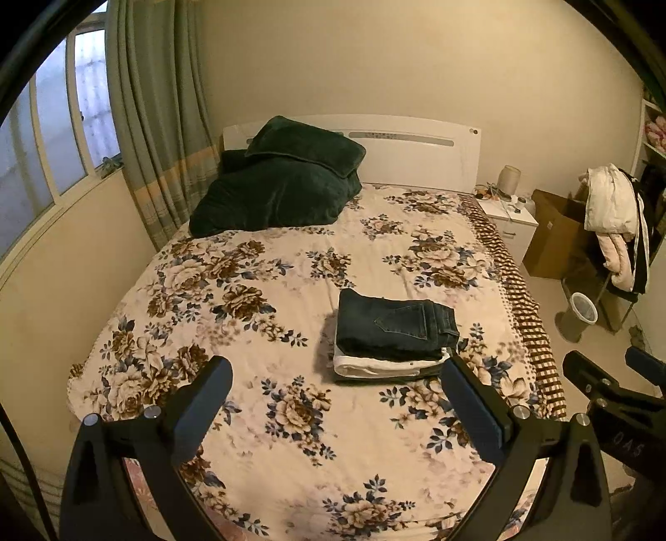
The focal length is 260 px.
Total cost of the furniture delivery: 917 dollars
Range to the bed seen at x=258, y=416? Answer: 58.1 cm from the camera.
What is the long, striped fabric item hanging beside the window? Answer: A curtain
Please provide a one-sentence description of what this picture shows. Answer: Black grippers extend towards a bed with a floral cover, on which folded trousers and a dark green pile of soft bedding lie, beside a curtained window.
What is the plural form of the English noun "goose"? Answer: Geese
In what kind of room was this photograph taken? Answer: The photograph was taken in a bedroom.
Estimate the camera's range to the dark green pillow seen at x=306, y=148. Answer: I'd say 131.4 cm.
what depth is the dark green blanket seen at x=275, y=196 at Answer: Looks like 120.4 cm.
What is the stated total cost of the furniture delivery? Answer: The stated total cost is 917 dollars.
